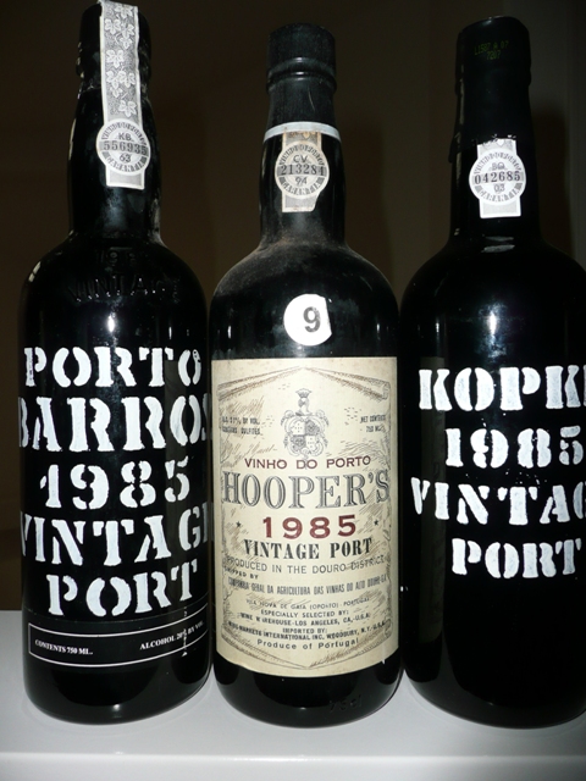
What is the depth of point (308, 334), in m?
0.230
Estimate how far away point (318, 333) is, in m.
0.230
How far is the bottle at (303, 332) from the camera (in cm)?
27.0
